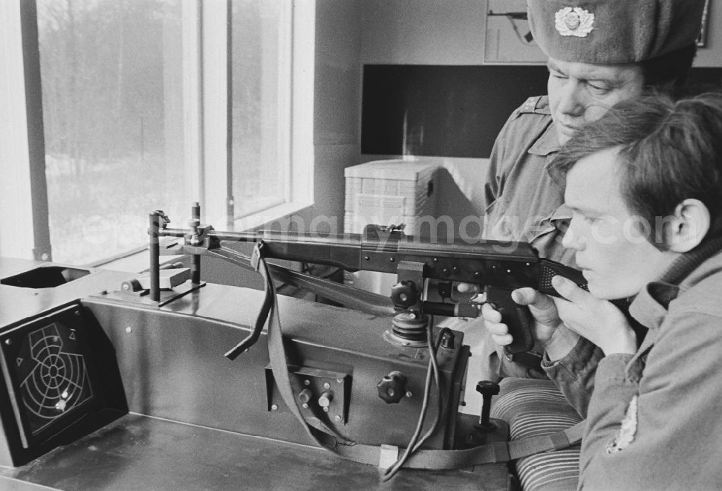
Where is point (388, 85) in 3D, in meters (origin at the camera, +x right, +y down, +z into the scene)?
(0.21, -1.22, 4.79)

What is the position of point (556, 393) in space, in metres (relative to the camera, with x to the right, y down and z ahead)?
(0.41, 0.31, 1.31)

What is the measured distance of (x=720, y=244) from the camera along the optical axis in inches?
32.7

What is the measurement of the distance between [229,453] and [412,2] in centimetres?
427

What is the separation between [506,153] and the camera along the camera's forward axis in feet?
5.73

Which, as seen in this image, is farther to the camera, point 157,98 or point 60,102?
point 157,98

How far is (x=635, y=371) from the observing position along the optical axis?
86 cm

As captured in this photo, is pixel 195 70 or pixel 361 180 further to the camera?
pixel 361 180

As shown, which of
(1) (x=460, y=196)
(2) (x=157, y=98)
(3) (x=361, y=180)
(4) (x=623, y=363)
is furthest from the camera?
(1) (x=460, y=196)

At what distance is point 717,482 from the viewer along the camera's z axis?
721 millimetres

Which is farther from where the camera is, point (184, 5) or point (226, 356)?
point (184, 5)

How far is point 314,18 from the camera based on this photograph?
3.75 m

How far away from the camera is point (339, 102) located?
434 cm

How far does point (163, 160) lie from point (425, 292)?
6.17ft

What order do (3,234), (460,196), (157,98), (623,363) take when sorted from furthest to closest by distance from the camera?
1. (460,196)
2. (157,98)
3. (3,234)
4. (623,363)

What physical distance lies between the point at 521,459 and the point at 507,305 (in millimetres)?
254

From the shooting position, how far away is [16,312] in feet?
3.47

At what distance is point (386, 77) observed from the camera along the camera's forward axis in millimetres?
4780

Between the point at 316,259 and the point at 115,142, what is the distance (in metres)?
1.50

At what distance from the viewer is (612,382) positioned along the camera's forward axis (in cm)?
87

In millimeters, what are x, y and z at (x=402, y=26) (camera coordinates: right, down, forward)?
(315, -1646, 4696)

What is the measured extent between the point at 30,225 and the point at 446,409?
57.2 inches

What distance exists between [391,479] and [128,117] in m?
1.86
